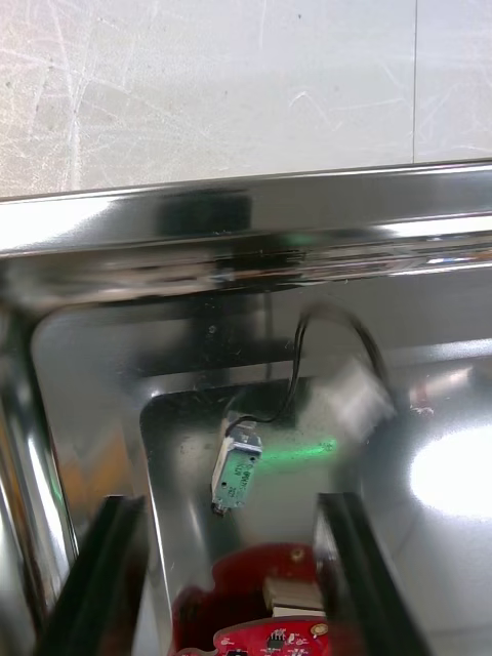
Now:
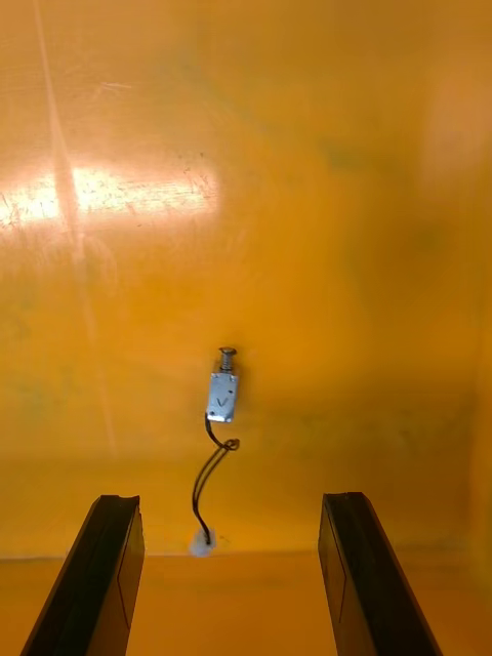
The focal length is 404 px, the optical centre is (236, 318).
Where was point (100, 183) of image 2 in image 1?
out of view
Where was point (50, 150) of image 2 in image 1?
out of view
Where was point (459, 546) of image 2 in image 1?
out of view
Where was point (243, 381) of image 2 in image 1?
out of view
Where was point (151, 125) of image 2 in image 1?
out of view
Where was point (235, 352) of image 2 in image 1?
out of view
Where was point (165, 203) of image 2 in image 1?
out of view
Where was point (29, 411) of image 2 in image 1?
out of view
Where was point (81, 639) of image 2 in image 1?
on the gripper
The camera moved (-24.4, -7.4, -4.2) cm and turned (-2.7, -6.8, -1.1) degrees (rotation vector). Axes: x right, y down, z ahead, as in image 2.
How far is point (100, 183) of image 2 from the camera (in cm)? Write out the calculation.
In image 1: out of view, so can't triangulate
Depth by eye ≈ 14.3 cm
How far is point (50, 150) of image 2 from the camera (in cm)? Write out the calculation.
In image 1: out of view, so can't triangulate
Depth by eye ≈ 14.0 cm
